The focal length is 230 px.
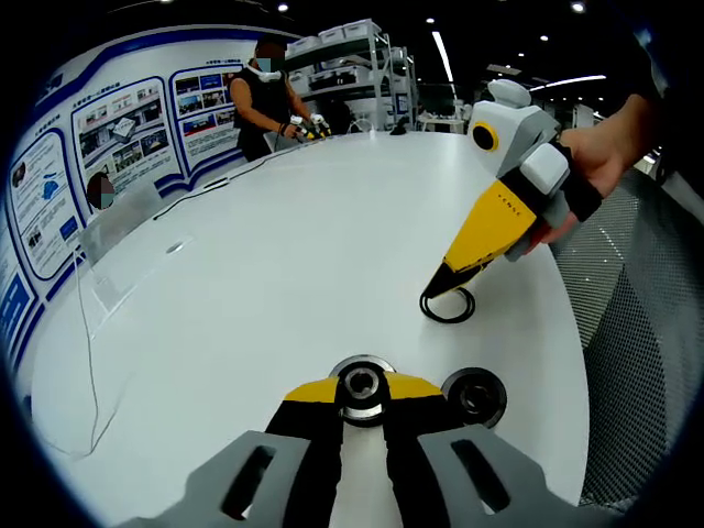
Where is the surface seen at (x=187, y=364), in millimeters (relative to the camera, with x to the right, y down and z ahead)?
(-155, 86, 156)

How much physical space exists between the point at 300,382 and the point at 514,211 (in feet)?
0.54

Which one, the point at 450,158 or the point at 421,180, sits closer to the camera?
the point at 421,180

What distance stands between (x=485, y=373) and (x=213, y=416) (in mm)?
188

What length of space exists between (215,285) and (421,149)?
80.1 centimetres

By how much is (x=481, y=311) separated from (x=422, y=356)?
67 mm

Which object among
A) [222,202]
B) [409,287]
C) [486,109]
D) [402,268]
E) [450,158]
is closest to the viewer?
[486,109]

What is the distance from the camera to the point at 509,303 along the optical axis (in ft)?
0.57

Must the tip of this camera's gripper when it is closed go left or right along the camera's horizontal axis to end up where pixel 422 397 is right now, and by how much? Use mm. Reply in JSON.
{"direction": "right", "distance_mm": 22}

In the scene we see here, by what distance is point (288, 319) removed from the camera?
0.634 ft

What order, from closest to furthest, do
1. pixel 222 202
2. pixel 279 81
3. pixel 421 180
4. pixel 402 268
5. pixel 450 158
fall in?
1. pixel 402 268
2. pixel 421 180
3. pixel 222 202
4. pixel 450 158
5. pixel 279 81

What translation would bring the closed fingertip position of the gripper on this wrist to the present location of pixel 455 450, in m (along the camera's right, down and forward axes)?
(0.025, -0.006, -0.068)

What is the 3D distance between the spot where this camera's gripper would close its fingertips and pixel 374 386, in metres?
0.01

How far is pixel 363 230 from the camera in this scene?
0.30 meters

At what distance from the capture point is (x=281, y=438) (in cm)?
5.3

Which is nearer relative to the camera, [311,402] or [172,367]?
[311,402]

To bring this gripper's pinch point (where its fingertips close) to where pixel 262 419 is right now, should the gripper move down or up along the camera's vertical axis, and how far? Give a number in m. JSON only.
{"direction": "down", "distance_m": 0.042}

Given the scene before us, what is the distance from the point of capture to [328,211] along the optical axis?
363 millimetres

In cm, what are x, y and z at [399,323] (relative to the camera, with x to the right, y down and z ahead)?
(3.3, 4.3, 17.7)

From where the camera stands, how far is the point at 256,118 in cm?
104.7

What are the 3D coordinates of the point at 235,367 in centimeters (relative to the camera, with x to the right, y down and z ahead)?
(-9.8, 7.9, 15.6)

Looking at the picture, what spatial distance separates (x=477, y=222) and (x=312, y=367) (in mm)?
140

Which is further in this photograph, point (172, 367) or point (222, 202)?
point (222, 202)

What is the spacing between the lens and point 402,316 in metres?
0.18

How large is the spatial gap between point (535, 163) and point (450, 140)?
1.12 meters

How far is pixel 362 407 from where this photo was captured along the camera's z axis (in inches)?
4.43

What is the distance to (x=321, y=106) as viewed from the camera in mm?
2413
